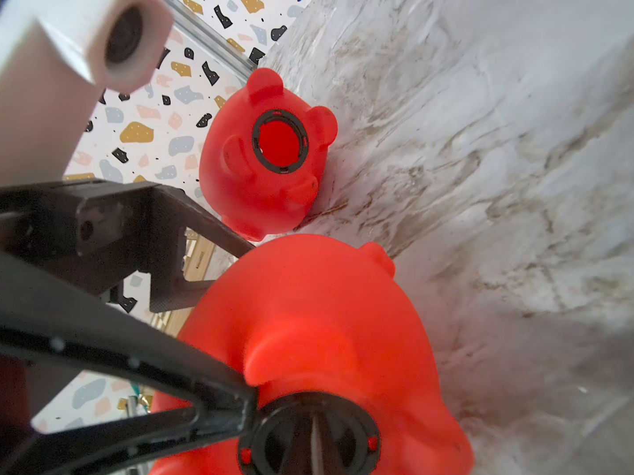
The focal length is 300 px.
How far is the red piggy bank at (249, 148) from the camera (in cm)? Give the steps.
Real size: about 9.2 cm
Opposite edges: (212, 122), (316, 194)
Apparent size = sqrt((316 - 212)^2 + (194 - 122)^2) = 126 px
Distance from the camera = focal length * real size / apparent size = 300 * 9.2 / 126 = 21.9 cm
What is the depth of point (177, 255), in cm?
16.3
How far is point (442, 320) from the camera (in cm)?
14.4
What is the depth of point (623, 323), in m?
0.097
